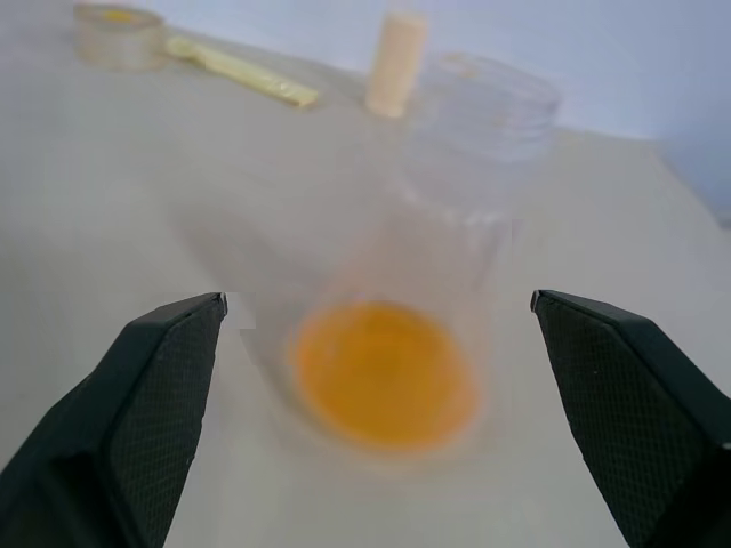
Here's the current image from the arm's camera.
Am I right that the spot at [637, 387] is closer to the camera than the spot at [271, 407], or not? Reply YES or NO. YES.
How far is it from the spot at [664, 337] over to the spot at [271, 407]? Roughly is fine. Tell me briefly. Estimated: 18 cm.
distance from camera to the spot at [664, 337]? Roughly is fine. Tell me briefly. 7 cm from the camera.
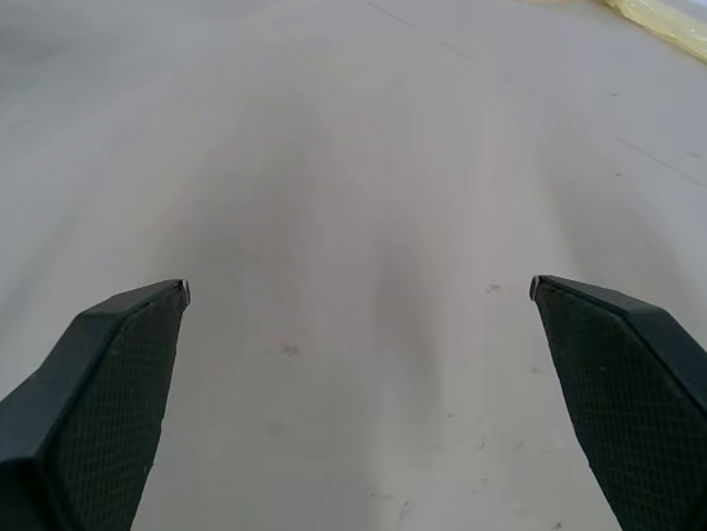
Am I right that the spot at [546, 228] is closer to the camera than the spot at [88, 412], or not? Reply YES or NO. NO.
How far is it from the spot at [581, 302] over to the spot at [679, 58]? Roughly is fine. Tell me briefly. Estimated: 48 cm.
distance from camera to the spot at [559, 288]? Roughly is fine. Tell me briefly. 9 cm from the camera.
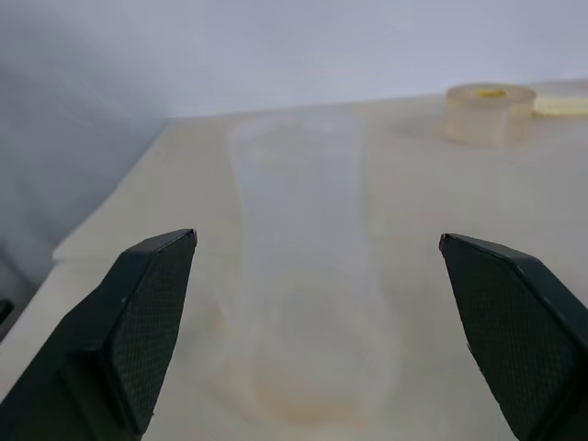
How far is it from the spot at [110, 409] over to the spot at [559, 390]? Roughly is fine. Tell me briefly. Estimated: 8 cm.
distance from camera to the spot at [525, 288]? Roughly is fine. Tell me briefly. 7 cm from the camera.
